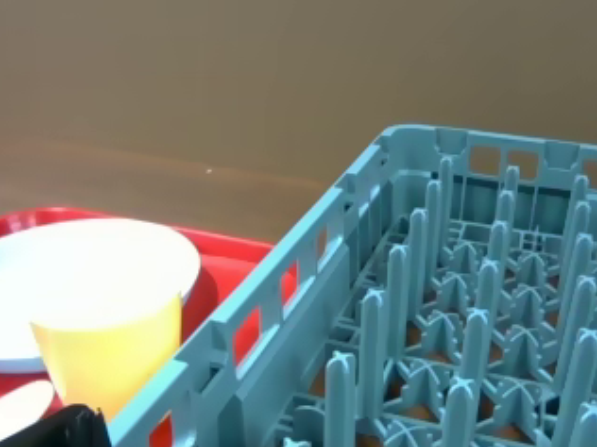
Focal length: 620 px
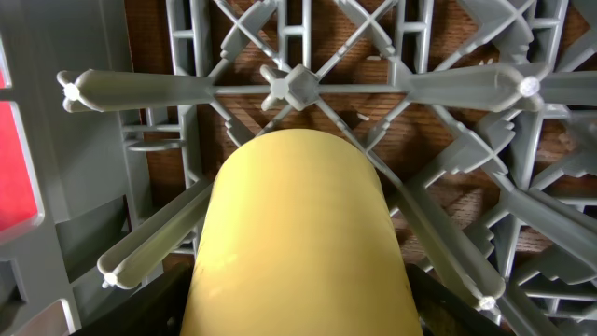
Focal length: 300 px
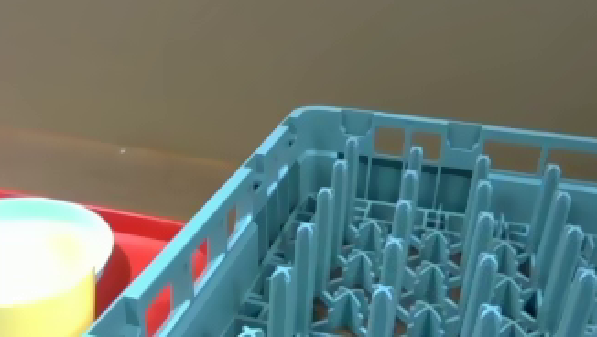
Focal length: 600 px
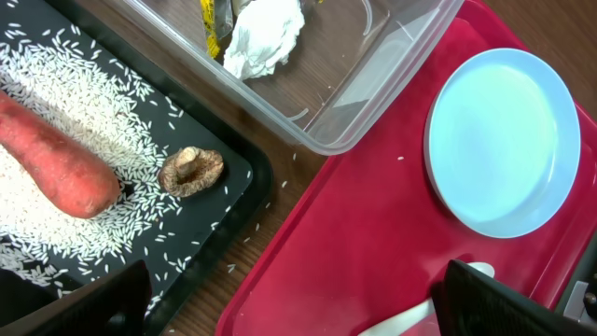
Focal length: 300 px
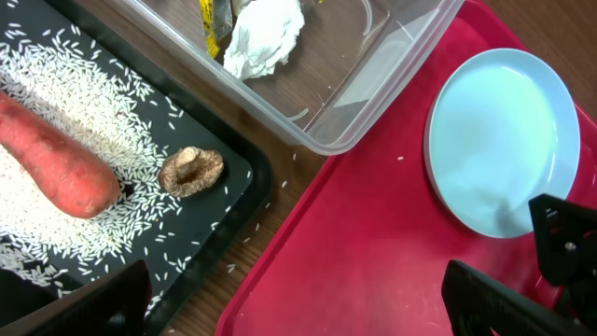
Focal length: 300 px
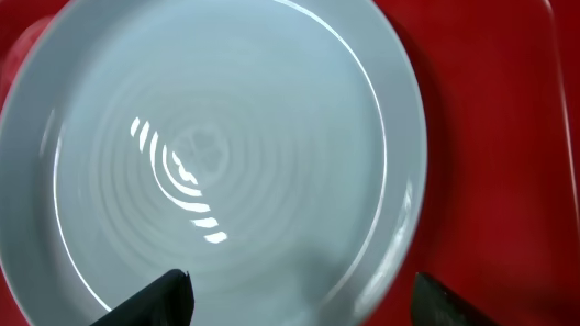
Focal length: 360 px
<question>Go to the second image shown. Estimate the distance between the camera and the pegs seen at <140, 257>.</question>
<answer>About 3.7 inches</answer>
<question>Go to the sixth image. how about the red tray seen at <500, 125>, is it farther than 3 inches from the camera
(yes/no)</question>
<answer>Yes</answer>
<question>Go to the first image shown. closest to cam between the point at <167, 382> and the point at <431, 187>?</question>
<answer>The point at <167, 382></answer>
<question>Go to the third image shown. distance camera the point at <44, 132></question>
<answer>About 28.7 inches</answer>
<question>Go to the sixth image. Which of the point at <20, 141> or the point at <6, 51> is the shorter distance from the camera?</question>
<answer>The point at <20, 141></answer>
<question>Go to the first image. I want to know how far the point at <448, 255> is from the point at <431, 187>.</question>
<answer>About 2.2 inches</answer>
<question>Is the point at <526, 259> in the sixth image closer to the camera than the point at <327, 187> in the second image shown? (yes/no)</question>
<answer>No</answer>
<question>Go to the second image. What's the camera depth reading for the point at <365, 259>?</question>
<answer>About 2.8 inches</answer>
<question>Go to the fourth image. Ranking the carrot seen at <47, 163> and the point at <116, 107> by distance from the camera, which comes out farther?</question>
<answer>The point at <116, 107></answer>
